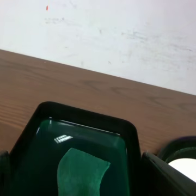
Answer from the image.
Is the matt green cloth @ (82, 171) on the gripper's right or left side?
Right
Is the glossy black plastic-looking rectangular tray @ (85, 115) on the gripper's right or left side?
Right
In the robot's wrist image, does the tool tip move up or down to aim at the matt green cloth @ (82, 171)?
Down
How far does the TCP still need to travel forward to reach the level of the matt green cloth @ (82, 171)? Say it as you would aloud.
One hundred five millimetres
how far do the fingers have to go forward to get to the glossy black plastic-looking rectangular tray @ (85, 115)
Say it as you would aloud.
Two hundred twenty-nine millimetres
